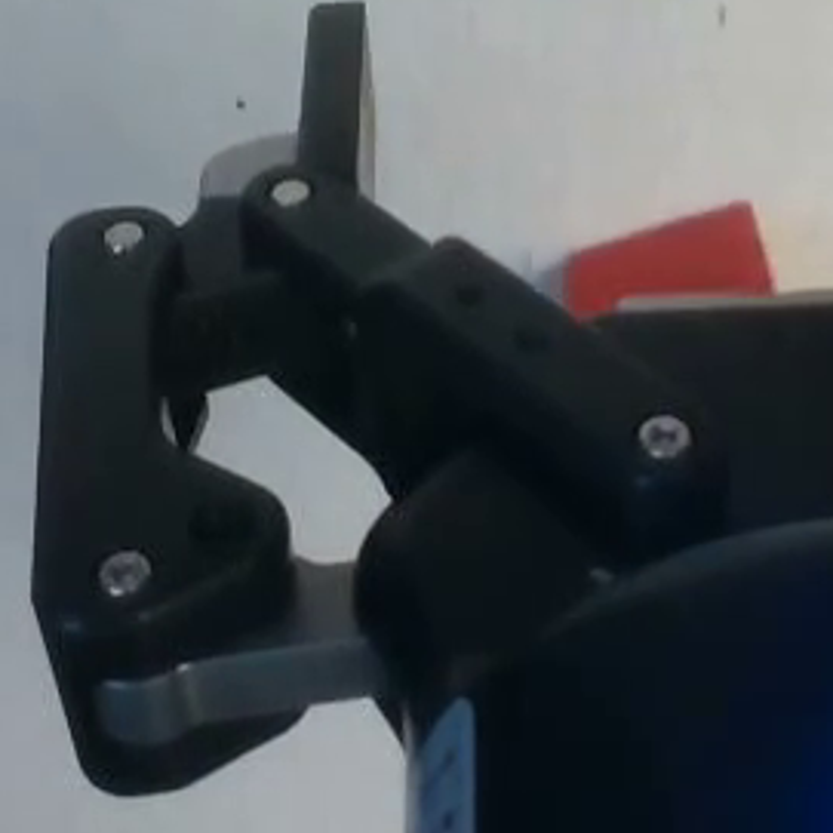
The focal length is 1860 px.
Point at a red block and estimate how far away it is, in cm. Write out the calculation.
Pixel: (711, 250)
Edge pixels: (567, 274), (764, 246)
Size in the image = sqrt((764 - 567)**2 + (274 - 246)**2) = 199 px
True size ~ 4.9 cm
Distance from the camera = focal length * true size / size in the image = 1860 * 4.9 / 199 = 45.8 cm
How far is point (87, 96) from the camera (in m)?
0.438
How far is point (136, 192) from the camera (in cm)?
45.5
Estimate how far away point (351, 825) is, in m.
0.607
